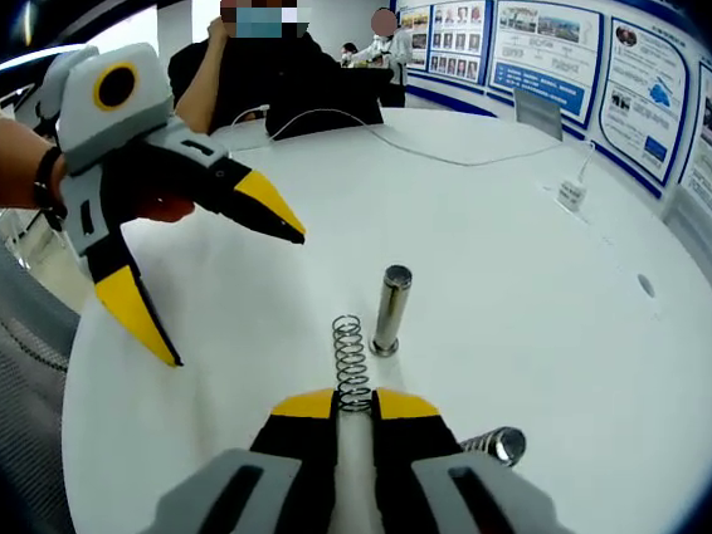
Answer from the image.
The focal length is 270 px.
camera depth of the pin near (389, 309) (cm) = 11.4
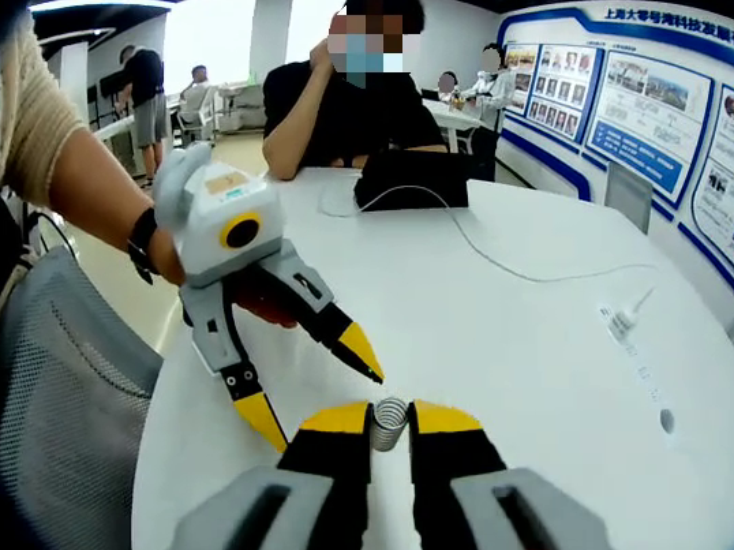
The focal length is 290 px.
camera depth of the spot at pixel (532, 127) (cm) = 272.1
